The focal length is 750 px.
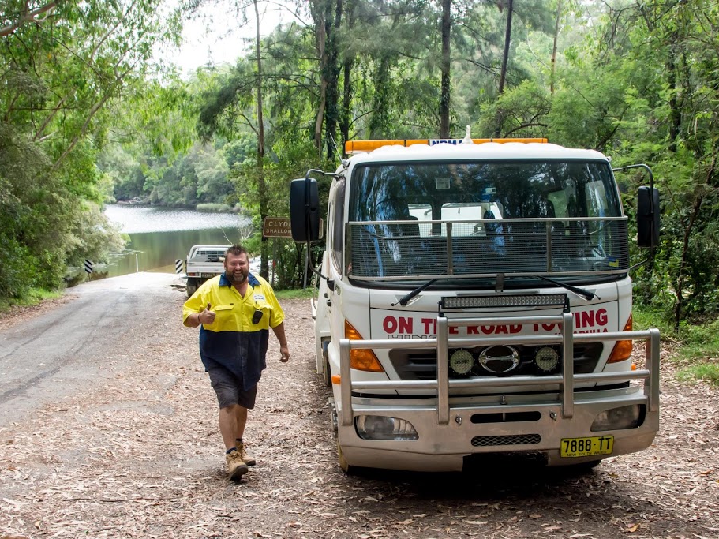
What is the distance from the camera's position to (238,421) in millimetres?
5973

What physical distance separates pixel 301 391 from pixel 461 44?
52.3 ft

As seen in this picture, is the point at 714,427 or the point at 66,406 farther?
the point at 66,406

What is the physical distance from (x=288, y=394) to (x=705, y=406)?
481cm

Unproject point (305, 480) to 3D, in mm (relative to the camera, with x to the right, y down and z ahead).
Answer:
(-413, 1622, 5759)

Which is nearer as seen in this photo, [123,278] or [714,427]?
[714,427]

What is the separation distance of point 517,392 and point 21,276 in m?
23.3

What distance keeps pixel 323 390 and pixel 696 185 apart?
654 cm

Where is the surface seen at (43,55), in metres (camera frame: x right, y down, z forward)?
(-10.06, -6.82, 24.01)

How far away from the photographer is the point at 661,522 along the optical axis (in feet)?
15.1

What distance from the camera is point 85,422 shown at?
7.78 meters

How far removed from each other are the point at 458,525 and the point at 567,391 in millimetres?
1080

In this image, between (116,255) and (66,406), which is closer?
(66,406)

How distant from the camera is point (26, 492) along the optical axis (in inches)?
214

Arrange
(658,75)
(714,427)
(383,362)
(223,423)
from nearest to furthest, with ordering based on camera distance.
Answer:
(383,362) → (223,423) → (714,427) → (658,75)

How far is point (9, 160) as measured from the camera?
22316 millimetres

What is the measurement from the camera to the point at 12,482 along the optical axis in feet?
18.6

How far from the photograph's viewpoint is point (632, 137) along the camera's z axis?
1732 centimetres

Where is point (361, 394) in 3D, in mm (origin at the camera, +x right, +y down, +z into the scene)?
(16, 818, 4872)

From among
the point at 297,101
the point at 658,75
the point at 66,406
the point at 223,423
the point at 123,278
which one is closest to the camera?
the point at 223,423

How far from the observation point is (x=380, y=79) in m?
24.3

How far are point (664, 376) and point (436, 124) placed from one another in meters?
16.7

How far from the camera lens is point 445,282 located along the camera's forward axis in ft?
16.3
